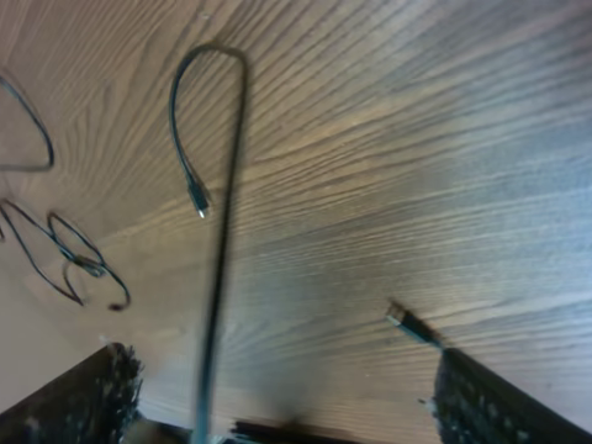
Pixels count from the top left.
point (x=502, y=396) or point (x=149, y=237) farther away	point (x=149, y=237)
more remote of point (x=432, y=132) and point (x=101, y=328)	point (x=101, y=328)
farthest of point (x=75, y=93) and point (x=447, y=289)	point (x=75, y=93)
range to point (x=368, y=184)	280 mm
